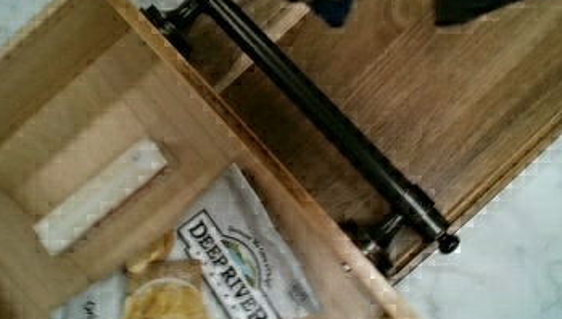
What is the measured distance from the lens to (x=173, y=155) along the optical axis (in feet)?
1.396

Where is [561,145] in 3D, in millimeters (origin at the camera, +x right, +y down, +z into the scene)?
(235, -11, 411)

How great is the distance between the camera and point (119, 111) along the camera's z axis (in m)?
0.439

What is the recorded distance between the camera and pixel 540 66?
0.408 metres

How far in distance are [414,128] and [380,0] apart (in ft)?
0.387

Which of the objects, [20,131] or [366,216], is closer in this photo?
[366,216]

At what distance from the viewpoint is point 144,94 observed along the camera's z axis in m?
0.438

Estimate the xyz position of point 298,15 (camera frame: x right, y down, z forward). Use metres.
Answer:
(0.016, -0.130, 0.443)

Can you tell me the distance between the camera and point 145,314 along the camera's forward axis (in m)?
0.374

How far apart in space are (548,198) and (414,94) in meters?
0.140

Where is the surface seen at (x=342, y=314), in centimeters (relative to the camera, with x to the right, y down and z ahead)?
(4.8, 12.1, 39.2)

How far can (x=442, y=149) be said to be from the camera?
0.412 meters

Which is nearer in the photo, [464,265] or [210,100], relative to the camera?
[210,100]

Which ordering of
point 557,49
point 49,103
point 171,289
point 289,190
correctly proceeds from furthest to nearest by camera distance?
point 49,103, point 557,49, point 171,289, point 289,190

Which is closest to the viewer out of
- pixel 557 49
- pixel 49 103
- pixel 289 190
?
pixel 289 190

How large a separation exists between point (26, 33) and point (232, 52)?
6.37 inches

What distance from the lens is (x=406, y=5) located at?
0.431m

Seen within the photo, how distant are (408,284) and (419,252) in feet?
0.111

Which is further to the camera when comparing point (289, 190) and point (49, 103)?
point (49, 103)

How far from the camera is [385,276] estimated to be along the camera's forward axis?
1.089ft

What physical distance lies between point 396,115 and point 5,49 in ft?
1.026

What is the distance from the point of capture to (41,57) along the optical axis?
402 millimetres

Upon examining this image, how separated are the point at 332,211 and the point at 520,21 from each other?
0.227m
